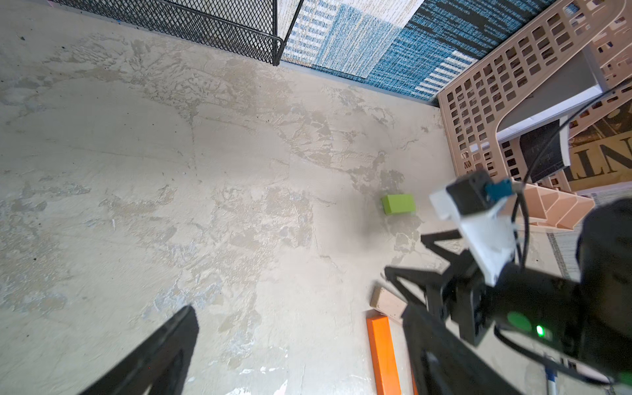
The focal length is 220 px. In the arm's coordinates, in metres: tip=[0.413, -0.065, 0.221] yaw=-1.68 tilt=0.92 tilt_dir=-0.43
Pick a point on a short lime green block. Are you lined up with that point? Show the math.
Short lime green block: pixel (398, 203)
Where the gripper would land if lowered vertically: (245, 299)
Offset right in the image ~ 0.241 m
Offset up in the image ~ 0.139 m
Image right, in the arm's axes = (cos(yaw), sin(yaw)) = (cos(-1.68), sin(-1.68)) = (-0.109, -0.994)
Image up, in the arm's axes = (-sin(yaw), cos(yaw)) = (0.994, -0.109)
Move = offset right * image right + offset up * image up = 0.241 * (-0.109, -0.994) + 0.139 * (0.994, -0.109) = (0.112, -0.255) m
Target = tip + move = (0.413, -0.065) + (0.112, -0.255) = (0.525, -0.320) m
Distance to move = sqrt(0.112**2 + (-0.255)**2) = 0.279 m
Lined up (within 0.02 m)? 0.279 >= 0.02, so no
